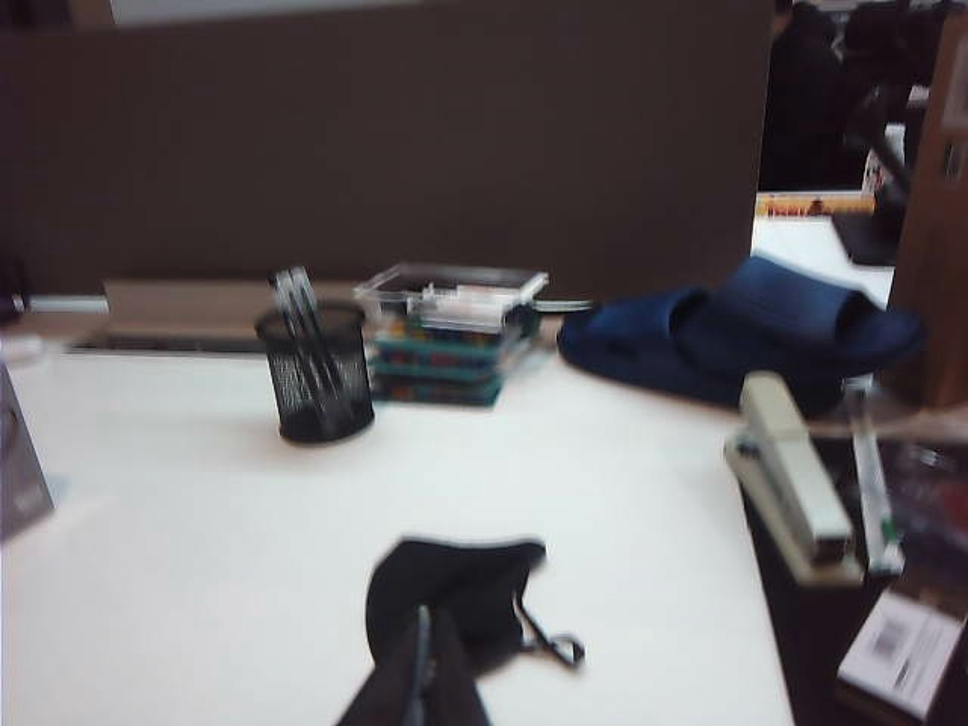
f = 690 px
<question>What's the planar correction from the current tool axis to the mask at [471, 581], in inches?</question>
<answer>Shift 0.4 in to the left and 9.9 in down.</answer>
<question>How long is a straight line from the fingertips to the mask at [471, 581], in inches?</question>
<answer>13.3 in in a straight line.</answer>
